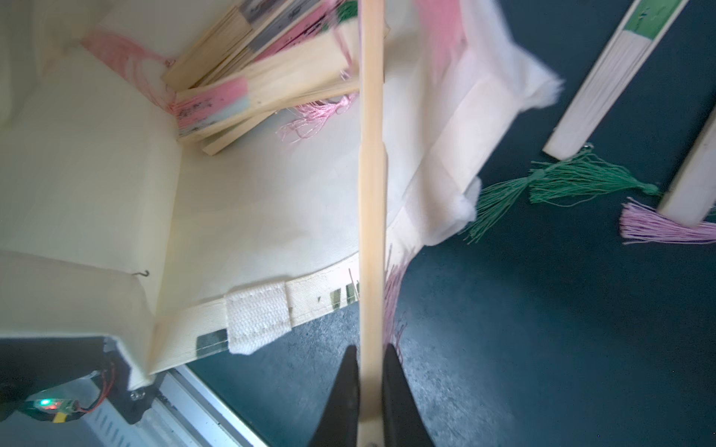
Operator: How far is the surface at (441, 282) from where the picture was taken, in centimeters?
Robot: Approx. 21.8 cm.
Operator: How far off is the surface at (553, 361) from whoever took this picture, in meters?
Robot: Approx. 0.191 m.
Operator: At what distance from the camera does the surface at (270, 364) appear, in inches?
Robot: Approx. 9.9 in.
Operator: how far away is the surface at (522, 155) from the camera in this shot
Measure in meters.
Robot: Approx. 0.212 m.
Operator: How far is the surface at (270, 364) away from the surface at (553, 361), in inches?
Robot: Approx. 9.7 in.
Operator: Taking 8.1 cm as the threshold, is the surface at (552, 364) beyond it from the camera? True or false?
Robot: True.
